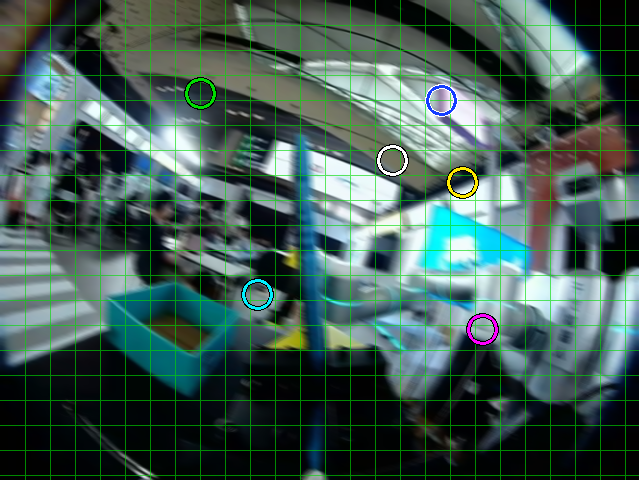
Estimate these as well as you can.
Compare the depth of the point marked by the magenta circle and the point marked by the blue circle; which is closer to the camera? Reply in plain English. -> The point marked by the magenta circle is in front.
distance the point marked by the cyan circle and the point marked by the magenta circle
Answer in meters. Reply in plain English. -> Around 2.49 meters, point to point.
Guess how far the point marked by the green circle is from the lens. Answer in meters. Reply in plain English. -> It's 5.09 meters away.
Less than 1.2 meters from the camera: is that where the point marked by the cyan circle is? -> no
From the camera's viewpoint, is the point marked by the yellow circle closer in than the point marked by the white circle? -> yes
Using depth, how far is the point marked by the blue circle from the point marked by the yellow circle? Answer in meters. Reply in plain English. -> Straight line: 3.45 meters.
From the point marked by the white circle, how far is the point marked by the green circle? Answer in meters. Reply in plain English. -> Roughly 6.93 meters in a straight line.
